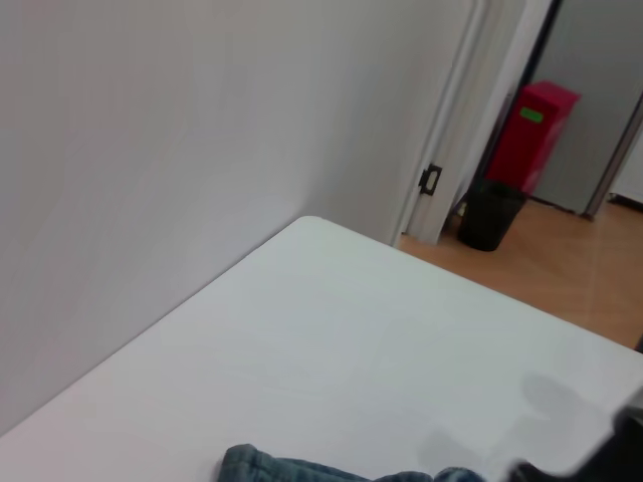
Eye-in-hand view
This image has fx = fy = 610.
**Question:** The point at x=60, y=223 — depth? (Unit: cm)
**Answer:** It's about 39.6 cm away.

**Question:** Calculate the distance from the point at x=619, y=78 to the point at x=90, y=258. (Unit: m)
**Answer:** roughly 2.524 m

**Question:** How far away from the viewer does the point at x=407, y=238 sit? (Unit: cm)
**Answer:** 229.6 cm or so.

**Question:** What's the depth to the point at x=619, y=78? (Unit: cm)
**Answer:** That's 245.4 cm.

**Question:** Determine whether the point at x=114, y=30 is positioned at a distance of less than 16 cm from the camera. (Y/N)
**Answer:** N

